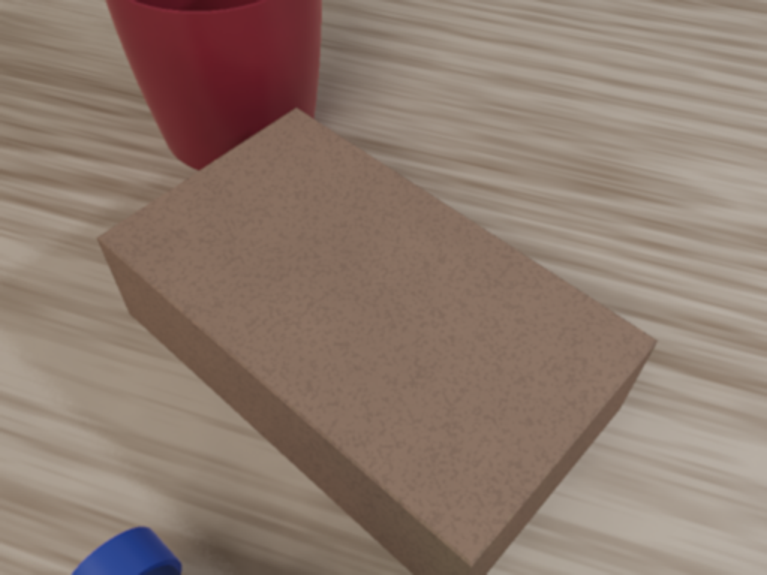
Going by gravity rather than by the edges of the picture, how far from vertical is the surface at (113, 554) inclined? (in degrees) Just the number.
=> 78
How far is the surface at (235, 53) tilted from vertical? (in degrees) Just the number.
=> 3
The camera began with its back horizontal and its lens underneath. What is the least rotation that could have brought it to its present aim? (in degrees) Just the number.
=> 37
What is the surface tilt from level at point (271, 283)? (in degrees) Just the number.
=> 0
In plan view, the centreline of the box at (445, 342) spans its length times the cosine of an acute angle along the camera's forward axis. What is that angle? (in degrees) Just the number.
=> 49
